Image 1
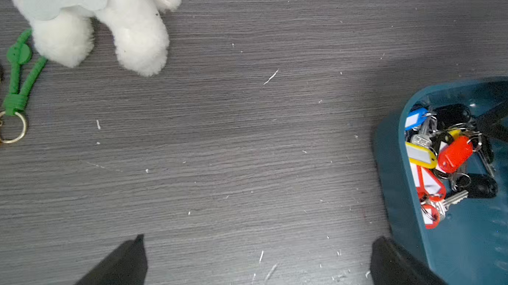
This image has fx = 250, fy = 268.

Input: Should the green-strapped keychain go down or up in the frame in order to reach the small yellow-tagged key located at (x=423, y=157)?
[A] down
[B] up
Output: A
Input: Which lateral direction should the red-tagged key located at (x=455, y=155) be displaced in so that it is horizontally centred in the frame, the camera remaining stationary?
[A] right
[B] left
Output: B
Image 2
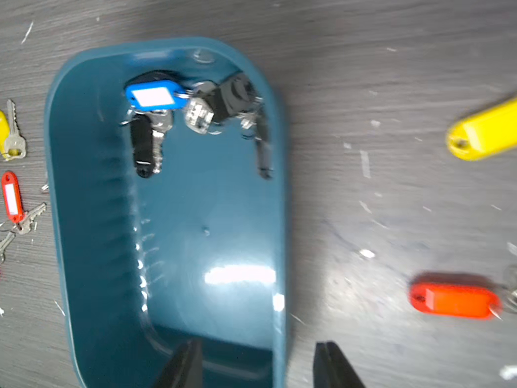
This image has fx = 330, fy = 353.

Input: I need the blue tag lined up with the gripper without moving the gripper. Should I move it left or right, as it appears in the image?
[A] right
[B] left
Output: A
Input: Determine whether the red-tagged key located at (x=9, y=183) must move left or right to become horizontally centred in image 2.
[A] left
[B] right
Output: B
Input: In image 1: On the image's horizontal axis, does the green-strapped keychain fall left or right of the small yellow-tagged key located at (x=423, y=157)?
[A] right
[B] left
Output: B
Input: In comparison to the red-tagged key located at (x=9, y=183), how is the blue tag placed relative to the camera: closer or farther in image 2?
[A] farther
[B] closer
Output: B
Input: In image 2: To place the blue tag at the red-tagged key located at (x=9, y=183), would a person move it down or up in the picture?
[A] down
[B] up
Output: A
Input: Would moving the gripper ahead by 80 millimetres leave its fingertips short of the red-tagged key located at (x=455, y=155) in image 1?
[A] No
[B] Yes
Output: B
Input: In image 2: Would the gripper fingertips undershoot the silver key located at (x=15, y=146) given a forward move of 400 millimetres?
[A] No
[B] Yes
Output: A
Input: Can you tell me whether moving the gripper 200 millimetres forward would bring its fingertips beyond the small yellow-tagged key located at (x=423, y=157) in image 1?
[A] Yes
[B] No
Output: A
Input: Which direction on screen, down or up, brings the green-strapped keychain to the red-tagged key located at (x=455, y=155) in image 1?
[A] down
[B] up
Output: A
